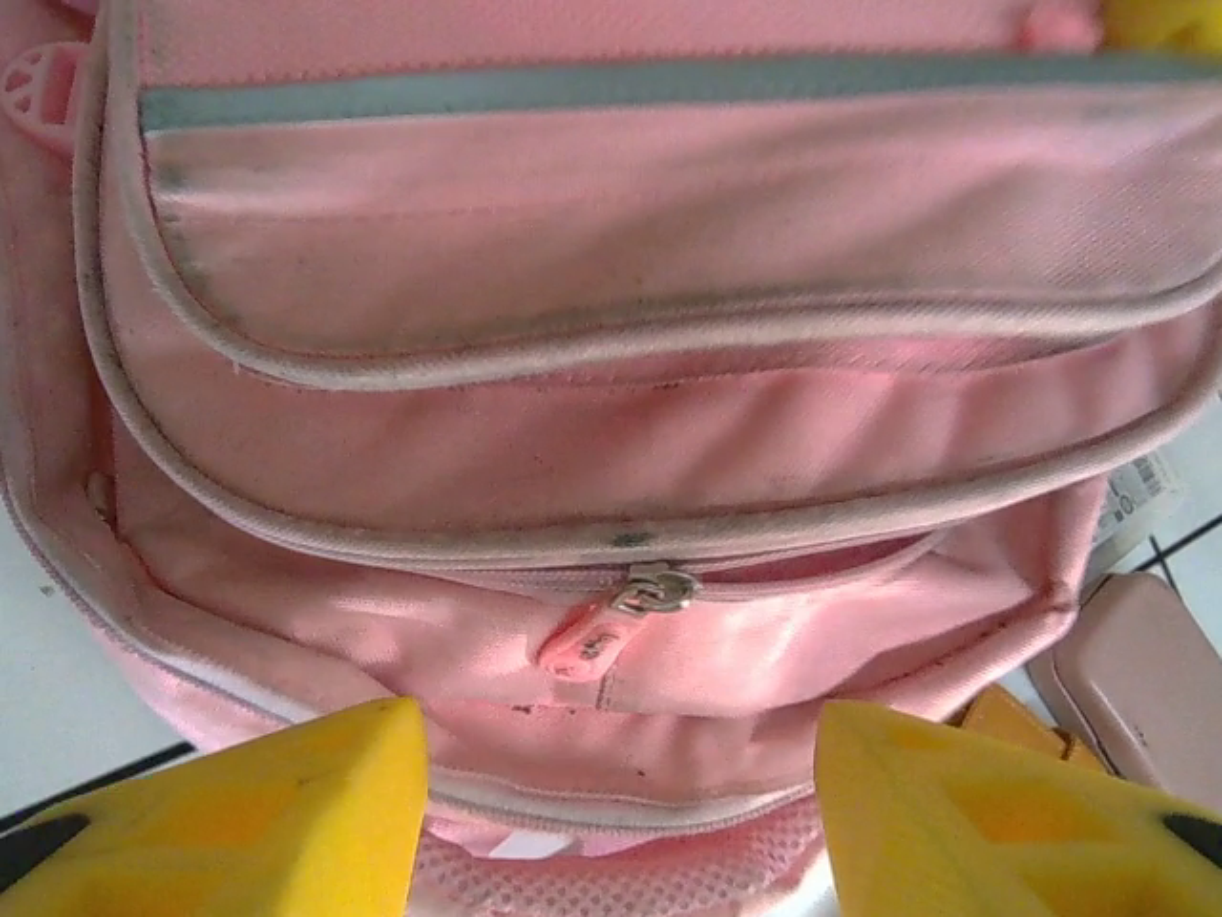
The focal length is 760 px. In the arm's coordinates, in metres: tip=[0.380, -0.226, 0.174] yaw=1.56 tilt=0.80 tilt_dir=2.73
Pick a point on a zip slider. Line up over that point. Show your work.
Zip slider: pixel (596, 644)
Going straight down, the gripper lands at: (493, 708)
Offset right in the image: about 0.017 m
Offset up in the image: about 0.013 m
Image right, in the arm's axes = (cos(yaw), sin(yaw)) = (cos(1.56), sin(1.56)) = (0.011, 1.000)
Image up, in the arm's axes = (-sin(yaw), cos(yaw)) = (-1.000, 0.011)
Move = offset right * image right + offset up * image up = 0.017 * (0.011, 1.000) + 0.013 * (-1.000, 0.011) = (-0.013, 0.017) m
Goal = tip + move = (0.380, -0.226) + (-0.013, 0.017) = (0.367, -0.209) m
Length of the move = sqrt((-0.013)^2 + 0.017^2) = 0.021 m
Lined up before the move (within 0.02 m)? 0.021 >= 0.02, so no
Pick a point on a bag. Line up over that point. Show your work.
Bag: pixel (625, 381)
Going straight down, the gripper lands at: (493, 708)
Offset right in the image: about 0.009 m
Offset up in the image: about 0.056 m
Image right, in the arm's axes = (cos(yaw), sin(yaw)) = (cos(1.56), sin(1.56)) = (0.011, 1.000)
Image up, in the arm's axes = (-sin(yaw), cos(yaw)) = (-1.000, 0.011)
Move = offset right * image right + offset up * image up = 0.009 * (0.011, 1.000) + 0.056 * (-1.000, 0.011) = (-0.056, 0.010) m
Goal = tip + move = (0.380, -0.226) + (-0.056, 0.010) = (0.324, -0.216) m
Length of the move = sqrt((-0.056)^2 + 0.010^2) = 0.057 m
Lined up before the move (within 0.02 m)? 0.057 >= 0.02, so no
